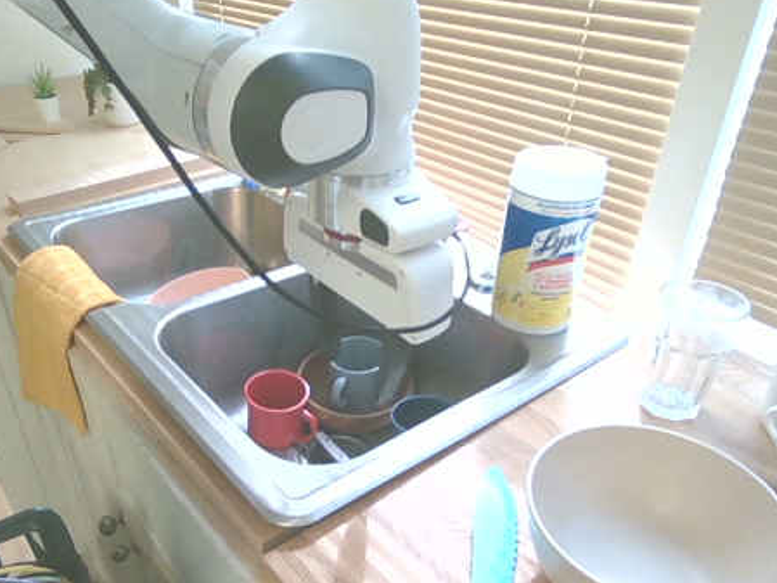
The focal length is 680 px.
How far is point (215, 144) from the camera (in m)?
0.445
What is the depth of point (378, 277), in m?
0.551
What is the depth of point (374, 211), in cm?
50.1
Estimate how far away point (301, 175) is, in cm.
44.4
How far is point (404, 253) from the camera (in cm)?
49.9
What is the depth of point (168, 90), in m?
0.466
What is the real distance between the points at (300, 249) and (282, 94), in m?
0.236
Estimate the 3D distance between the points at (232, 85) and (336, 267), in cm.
21.0
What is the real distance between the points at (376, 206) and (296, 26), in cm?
13.4
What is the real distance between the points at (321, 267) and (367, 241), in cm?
9.9
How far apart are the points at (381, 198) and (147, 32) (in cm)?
19.7
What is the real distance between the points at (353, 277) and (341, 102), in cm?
17.4
